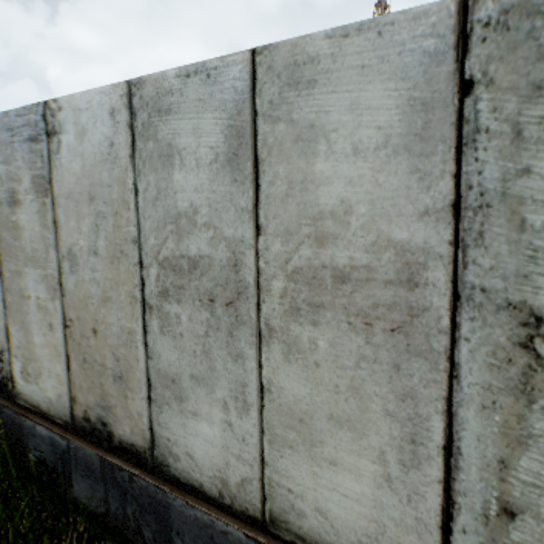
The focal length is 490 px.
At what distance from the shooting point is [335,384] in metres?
2.67

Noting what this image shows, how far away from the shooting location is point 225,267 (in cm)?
316

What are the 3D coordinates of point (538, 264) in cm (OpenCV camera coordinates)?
(109, -3, 188)

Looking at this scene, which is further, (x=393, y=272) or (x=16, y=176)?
(x=16, y=176)

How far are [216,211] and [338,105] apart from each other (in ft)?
3.52

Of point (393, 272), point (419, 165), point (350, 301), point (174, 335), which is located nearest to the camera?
point (419, 165)

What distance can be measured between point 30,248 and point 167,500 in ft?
8.79

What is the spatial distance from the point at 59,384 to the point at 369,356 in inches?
138

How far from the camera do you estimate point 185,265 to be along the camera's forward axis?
11.3 ft

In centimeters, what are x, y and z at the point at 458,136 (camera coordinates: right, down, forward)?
(81, -59, 206)

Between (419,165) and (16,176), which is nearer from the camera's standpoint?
(419,165)

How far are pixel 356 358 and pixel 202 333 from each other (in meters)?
1.23

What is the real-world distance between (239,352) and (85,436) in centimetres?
232

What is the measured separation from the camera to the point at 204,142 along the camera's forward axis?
3.17 m

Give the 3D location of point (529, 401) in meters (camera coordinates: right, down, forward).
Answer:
(1.10, 0.55, 1.96)

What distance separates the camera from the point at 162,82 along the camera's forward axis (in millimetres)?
3377

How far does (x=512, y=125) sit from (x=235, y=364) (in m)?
2.14

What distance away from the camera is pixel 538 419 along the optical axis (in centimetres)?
194

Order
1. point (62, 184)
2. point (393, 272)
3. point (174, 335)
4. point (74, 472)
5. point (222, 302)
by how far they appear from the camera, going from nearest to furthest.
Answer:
point (393, 272) < point (222, 302) < point (174, 335) < point (62, 184) < point (74, 472)

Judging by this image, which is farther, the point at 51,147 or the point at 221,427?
the point at 51,147

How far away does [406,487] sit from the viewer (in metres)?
2.43

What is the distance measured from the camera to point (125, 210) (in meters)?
3.84

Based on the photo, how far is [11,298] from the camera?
5390 mm
